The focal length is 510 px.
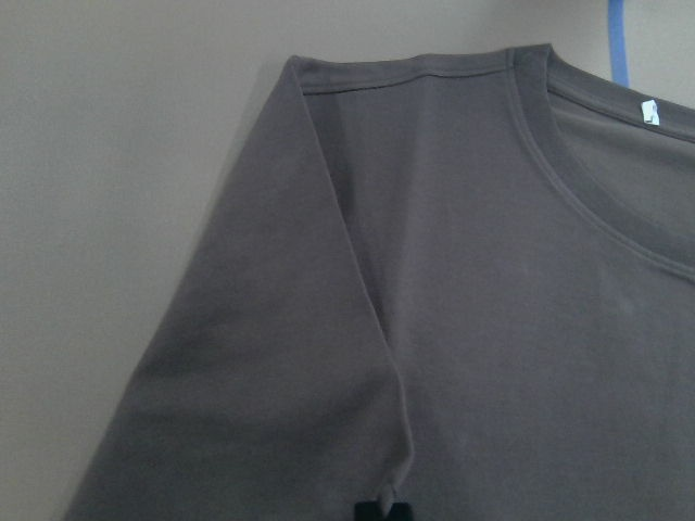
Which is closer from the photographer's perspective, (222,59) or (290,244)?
(290,244)

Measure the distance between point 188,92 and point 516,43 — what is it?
18.1 centimetres

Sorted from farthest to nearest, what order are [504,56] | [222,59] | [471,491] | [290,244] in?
[504,56] → [222,59] → [290,244] → [471,491]

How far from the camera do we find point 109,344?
0.642 feet

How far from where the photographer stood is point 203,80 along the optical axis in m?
0.244

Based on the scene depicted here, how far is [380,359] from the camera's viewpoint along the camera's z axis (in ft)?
0.678

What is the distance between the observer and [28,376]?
0.188 meters

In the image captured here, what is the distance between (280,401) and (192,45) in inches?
6.99

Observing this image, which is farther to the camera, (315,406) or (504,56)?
(504,56)

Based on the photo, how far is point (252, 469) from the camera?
19.1 cm

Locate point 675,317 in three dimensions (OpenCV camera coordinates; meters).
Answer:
(0.156, 0.026, 0.240)

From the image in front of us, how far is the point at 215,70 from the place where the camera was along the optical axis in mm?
247

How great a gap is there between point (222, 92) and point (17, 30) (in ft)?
0.327

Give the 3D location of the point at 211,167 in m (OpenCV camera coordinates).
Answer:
(-0.062, -0.043, 0.228)

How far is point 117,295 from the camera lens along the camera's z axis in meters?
0.203

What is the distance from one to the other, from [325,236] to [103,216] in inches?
3.70

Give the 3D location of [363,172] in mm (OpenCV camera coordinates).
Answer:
(7, -43, 240)

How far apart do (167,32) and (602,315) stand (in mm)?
250

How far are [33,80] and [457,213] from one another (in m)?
0.205

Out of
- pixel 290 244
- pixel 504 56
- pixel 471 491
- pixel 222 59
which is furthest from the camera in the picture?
pixel 504 56

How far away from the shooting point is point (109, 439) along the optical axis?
7.32 inches

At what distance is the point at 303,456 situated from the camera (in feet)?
0.634

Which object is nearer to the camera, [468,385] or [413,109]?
[468,385]
